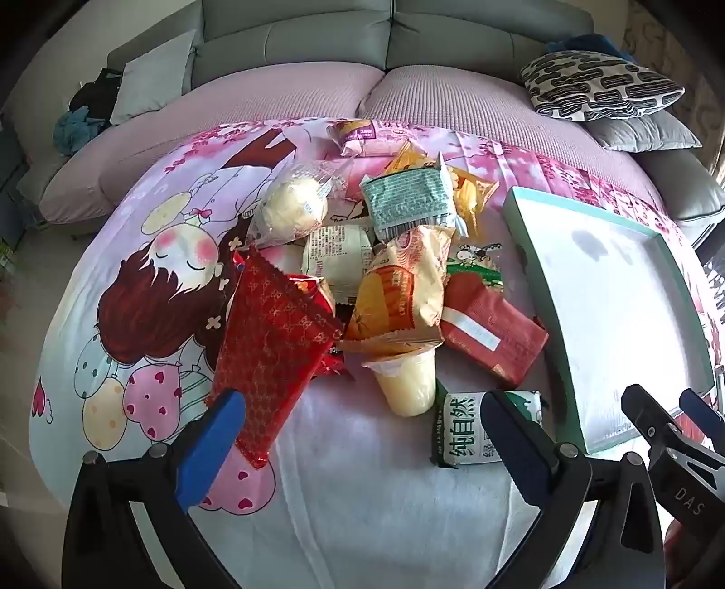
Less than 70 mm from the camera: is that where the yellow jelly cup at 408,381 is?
No.
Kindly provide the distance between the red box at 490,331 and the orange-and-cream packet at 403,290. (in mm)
Somewhere around 59 mm.
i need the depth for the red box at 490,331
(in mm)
Maybe 149 mm.
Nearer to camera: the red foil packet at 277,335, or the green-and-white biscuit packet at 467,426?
The red foil packet is closer to the camera.
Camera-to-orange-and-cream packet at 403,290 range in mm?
That's 136 mm.
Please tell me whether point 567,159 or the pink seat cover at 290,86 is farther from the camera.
The pink seat cover at 290,86 is deeper.
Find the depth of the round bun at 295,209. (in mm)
Looks like 185 mm.
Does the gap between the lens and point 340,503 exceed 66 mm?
Yes.
